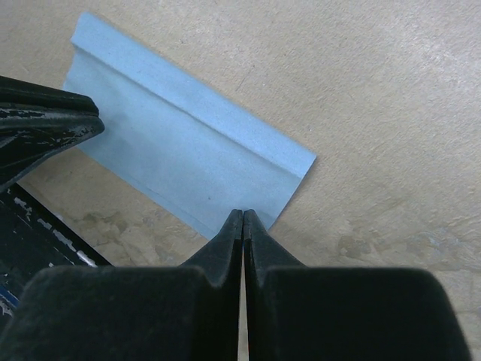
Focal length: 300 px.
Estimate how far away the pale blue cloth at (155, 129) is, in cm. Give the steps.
Physical span ≈ 13.8 cm
Opposite edges: (67, 74), (282, 209)
Apparent span = √((282 − 67)² + (209 − 74)²) = 254 px
Depth = focal length × physical span ÷ apparent span = 300 × 13.8 ÷ 254 = 16.3 cm
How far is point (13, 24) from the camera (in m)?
0.16
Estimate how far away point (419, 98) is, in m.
0.13
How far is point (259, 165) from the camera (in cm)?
14.9
